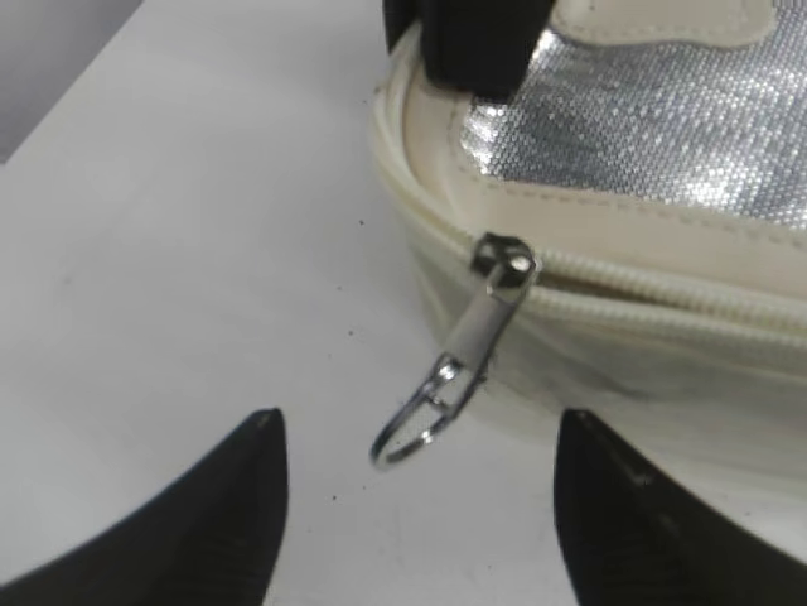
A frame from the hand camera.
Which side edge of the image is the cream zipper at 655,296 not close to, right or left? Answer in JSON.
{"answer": "left"}
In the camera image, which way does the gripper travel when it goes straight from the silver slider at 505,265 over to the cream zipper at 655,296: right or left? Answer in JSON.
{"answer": "right"}
